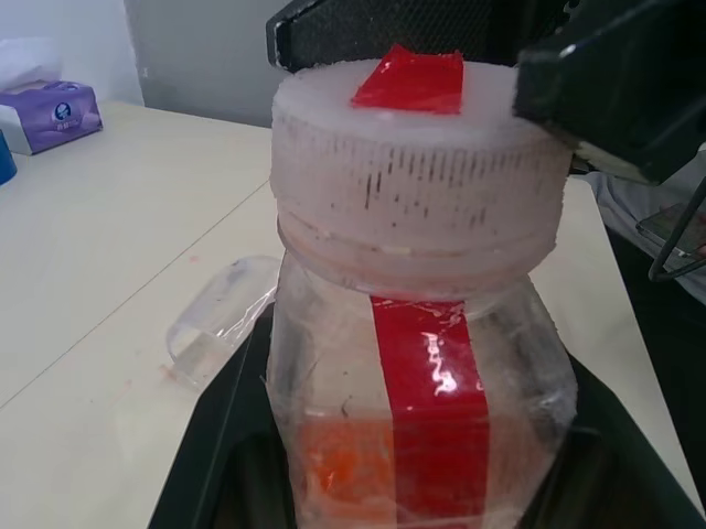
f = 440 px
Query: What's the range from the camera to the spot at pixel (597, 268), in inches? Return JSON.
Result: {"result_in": 15.7}
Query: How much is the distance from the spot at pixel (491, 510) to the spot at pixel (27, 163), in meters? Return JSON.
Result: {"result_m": 0.654}
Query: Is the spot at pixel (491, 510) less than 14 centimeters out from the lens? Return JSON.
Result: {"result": true}
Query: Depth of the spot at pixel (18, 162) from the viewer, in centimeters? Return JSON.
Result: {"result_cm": 53.3}
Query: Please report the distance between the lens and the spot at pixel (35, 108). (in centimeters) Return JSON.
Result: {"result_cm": 54.2}
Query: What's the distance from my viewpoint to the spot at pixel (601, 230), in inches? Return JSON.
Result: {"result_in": 19.3}
